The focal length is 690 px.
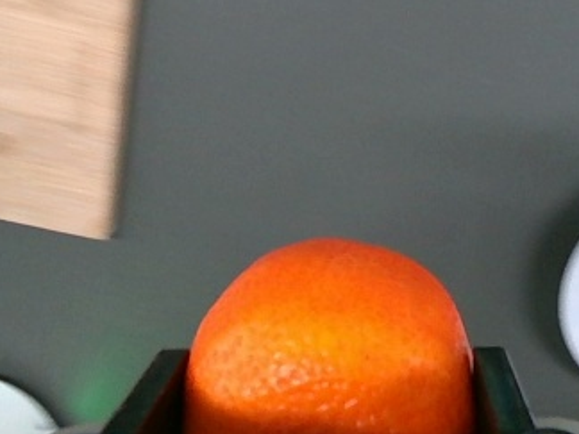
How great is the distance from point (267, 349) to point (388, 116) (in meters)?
0.376

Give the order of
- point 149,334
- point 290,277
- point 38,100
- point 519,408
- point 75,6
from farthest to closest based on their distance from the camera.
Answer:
1. point 149,334
2. point 38,100
3. point 75,6
4. point 290,277
5. point 519,408

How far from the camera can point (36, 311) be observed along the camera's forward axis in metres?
0.611

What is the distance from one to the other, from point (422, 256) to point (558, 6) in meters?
0.215

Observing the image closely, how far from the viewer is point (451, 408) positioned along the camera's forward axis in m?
0.140

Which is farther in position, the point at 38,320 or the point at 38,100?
the point at 38,320

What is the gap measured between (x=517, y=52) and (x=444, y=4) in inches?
2.46

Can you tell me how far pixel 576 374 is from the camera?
1.881ft

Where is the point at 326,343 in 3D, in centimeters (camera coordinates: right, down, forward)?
(0.8, 2.5, 14.0)

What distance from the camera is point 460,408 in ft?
0.468

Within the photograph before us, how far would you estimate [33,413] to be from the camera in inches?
25.58

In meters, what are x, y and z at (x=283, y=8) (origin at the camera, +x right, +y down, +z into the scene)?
(-0.004, -0.145, 0.472)

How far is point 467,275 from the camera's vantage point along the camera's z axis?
0.546 metres

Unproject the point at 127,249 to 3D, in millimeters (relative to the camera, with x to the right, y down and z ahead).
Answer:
(-126, 24, 574)

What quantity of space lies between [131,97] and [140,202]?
84 millimetres

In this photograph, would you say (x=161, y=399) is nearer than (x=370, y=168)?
Yes

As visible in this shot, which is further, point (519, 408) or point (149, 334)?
point (149, 334)

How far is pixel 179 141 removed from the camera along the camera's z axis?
1.728ft

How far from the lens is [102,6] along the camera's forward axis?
1.557ft

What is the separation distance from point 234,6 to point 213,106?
0.075 metres

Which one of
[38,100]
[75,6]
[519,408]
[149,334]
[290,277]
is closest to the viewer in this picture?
[519,408]

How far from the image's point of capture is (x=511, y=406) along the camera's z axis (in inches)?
5.06

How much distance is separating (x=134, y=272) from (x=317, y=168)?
0.175 m
